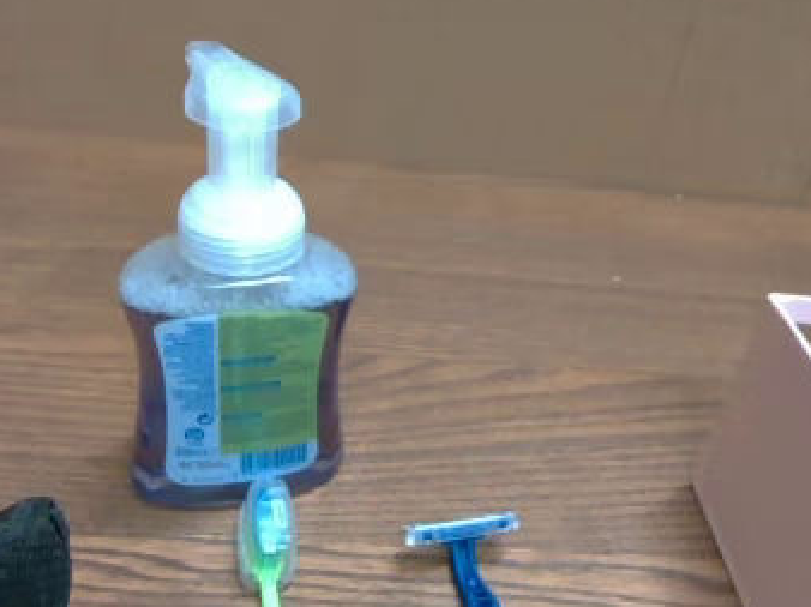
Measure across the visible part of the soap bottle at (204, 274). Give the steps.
Actual size ≈ 7.8 cm
Edges: (121, 274), (353, 274)
Size in pixels = 353 − 121 = 232 px
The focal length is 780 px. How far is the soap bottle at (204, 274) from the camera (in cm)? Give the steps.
Distance from the camera = focal length × actual size ÷ size in pixels = 780 × 7.8 ÷ 232 = 26.2 cm
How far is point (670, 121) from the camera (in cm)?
61.1
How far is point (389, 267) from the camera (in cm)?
47.5
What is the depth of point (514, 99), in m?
0.59
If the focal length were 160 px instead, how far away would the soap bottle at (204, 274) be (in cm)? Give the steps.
Distance from the camera = focal length × actual size ÷ size in pixels = 160 × 7.8 ÷ 232 = 5.4 cm
